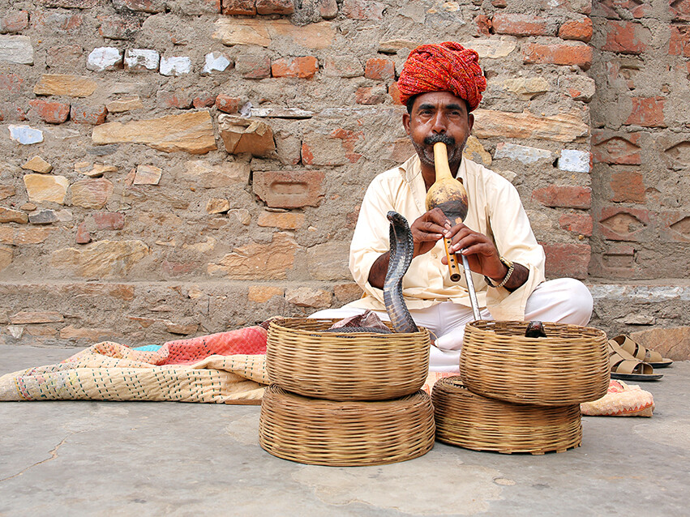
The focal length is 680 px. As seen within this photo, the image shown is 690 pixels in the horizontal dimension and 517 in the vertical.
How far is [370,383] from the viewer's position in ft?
5.10

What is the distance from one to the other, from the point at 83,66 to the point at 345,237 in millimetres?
1488

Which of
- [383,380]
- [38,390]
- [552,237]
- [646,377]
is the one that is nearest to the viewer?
[383,380]

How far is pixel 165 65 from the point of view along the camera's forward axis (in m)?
3.26

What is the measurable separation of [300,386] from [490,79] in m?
2.11

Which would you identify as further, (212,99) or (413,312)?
(212,99)

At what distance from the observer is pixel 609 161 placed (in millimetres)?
3441

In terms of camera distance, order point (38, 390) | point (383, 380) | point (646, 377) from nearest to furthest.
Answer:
point (383, 380), point (38, 390), point (646, 377)

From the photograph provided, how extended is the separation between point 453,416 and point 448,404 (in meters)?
0.03

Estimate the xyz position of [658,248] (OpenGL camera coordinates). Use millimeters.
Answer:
(1607, 52, -3432)

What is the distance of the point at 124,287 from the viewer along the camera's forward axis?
10.5 ft

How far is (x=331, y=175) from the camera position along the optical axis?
3.23m

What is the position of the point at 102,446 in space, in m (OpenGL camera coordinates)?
(-0.59, -0.46, -1.69)

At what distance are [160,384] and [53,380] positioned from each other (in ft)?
1.05

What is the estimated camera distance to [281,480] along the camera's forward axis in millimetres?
1459

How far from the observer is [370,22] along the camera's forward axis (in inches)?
127

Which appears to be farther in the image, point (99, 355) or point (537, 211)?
point (537, 211)

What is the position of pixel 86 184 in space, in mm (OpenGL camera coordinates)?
(-1231, 353, -3290)

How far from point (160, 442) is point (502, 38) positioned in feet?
7.93

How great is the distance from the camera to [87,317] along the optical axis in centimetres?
320

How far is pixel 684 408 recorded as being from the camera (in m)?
2.18

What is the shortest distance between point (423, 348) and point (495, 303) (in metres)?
0.90
